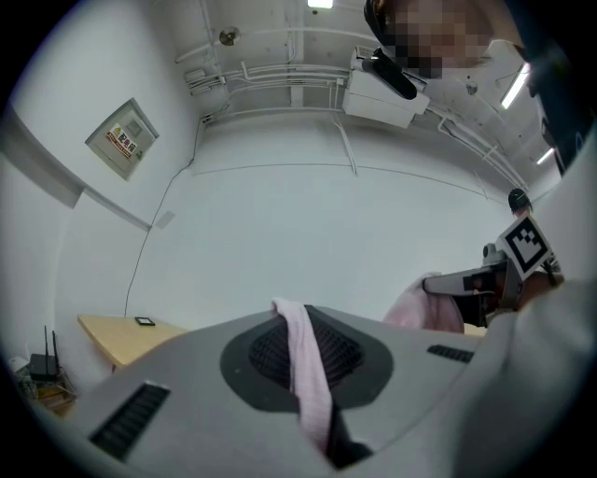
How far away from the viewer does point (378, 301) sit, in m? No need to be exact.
Roughly 0.79 metres from the viewpoint.

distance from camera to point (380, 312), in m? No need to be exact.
Somewhere near 0.76 metres.

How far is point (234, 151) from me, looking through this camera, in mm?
1276 millimetres.

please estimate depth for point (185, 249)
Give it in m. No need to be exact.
Depth: 0.91 metres.

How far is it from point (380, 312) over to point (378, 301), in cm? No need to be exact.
My estimate is 7 centimetres.

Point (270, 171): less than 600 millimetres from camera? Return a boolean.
false

